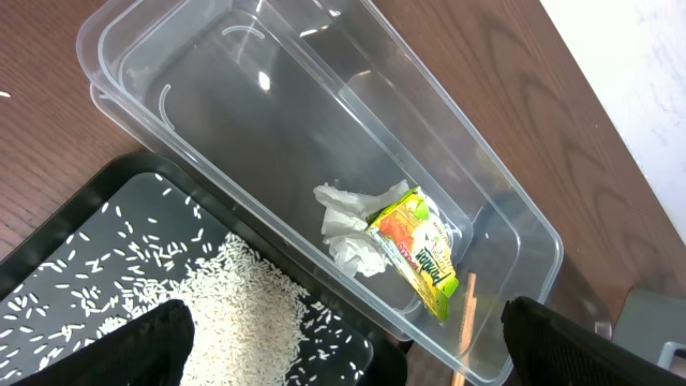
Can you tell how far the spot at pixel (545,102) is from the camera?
about 17.0 in

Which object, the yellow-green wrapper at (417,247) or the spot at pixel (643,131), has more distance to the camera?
the spot at pixel (643,131)

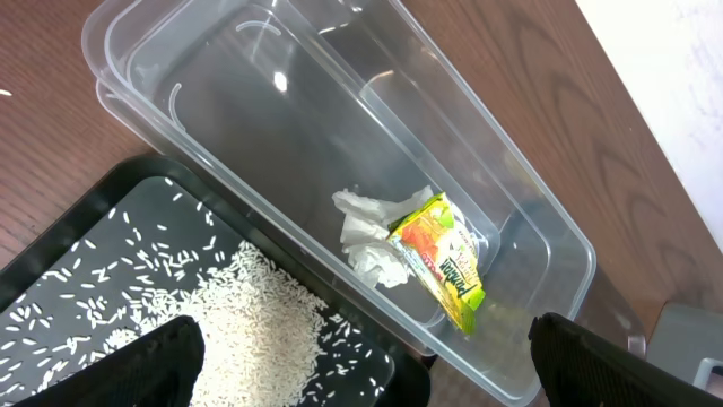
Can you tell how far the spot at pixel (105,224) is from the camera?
about 8.7 in

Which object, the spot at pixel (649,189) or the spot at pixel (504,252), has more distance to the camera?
the spot at pixel (649,189)

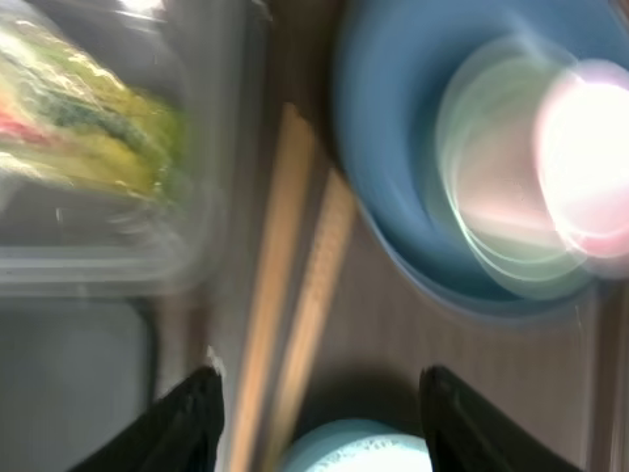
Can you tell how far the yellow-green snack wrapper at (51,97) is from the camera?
about 6.8 in

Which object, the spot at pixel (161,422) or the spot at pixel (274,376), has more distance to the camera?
the spot at pixel (274,376)

